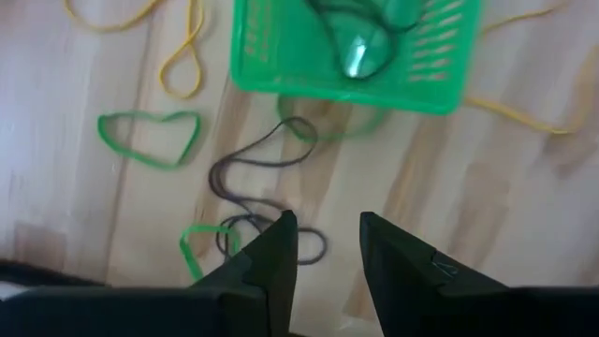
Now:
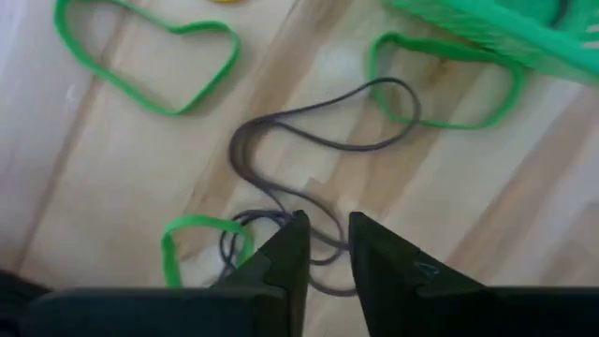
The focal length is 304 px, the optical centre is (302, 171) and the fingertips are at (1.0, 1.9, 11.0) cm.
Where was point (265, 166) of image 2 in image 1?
[234, 187]
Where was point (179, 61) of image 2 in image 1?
[167, 137]
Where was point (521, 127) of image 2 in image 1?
[396, 126]
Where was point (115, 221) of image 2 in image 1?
[152, 237]
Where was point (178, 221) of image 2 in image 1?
[188, 231]
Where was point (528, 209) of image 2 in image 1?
[424, 180]
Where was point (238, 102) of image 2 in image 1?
[207, 152]
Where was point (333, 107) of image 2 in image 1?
[265, 141]
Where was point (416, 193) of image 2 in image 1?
[337, 183]
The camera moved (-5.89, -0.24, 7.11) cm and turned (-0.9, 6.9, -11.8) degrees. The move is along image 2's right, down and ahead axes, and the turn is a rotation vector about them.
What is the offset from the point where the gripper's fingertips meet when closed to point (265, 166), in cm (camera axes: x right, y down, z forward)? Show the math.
Same point in image 1: (234, 187)
Lens distortion: small
Corrected for the turn = (234, 187) rotated by (0.9, -6.9, 11.8) degrees = (193, 164)
Shift in x = 193 - 265 = -72 px
Pixels from centre = 193 - 302 = -109 px
Depth = (focal length · move right - pixels from centre · move ahead) / shift = (304 · (-5.89) - (-109) · 7.11) / (-72) = (-1790.56 - (-774.99)) / (-72) = -1015.57 / (-72) = 14.1 cm
Right of the camera = (x - centre x) · depth / focal length = (265 - 302) · 14.1 / 304 = -1.7 cm
Down from the camera = (y - centre y) · depth / focal length = (166 - 171) · 14.1 / 304 = -0.2 cm
From the fingertips = (right, down, depth) - fingertips = (-1.7, -0.2, 14.1) - (1.0, 1.9, 11.0) = (-2.7, -2.1, 3.1) cm
Would closing now pinch that exact spot? no
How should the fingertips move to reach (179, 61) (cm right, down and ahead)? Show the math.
Same point in image 1: (167, 137)
Lens distortion: small
Corrected for the turn = (167, 137) rotated by (0.9, -6.9, 11.8) degrees = (132, 97)
Shift in x = 132 - 179 = -47 px
Pixels from centre = 132 - 302 = -170 px
Depth = (focal length · move right - pixels from centre · move ahead) / shift = (304 · (-5.89) - (-170) · 7.11) / (-47) = (-1790.56 - (-1208.7)) / (-47) = -581.86 / (-47) = 12.4 cm
Right of the camera = (x - centre x) · depth / focal length = (179 - 302) · 12.4 / 304 = -5.0 cm
Down from the camera = (y - centre y) · depth / focal length = (61 - 171) · 12.4 / 304 = -4.5 cm
From the fingertips = (right, down, depth) - fingertips = (-5.0, -4.5, 12.4) - (1.0, 1.9, 11.0) = (-6.0, -6.4, 1.4) cm
Would closing now pinch that exact spot? no
